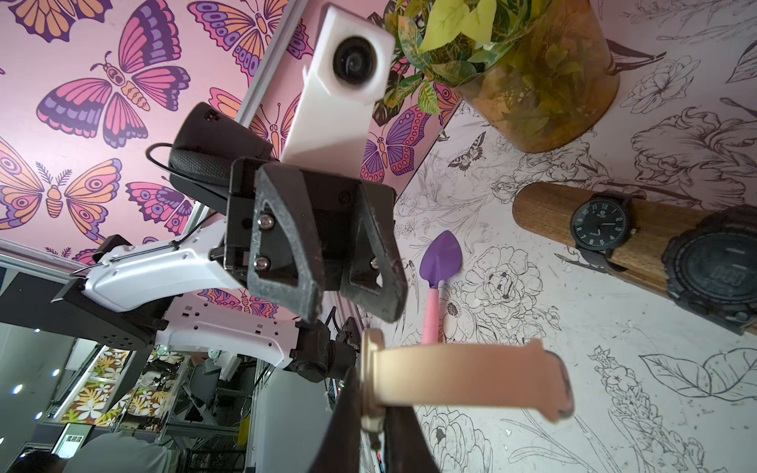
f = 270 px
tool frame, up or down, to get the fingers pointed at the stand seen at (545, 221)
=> Down.
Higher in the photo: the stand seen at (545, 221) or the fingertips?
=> The stand seen at (545, 221).
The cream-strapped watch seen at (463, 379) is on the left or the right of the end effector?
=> Right.
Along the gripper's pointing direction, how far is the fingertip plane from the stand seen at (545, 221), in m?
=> 0.178 m.
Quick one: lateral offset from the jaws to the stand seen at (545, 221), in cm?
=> Right by 17.0 cm.
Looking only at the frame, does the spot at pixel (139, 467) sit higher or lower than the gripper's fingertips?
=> Lower.
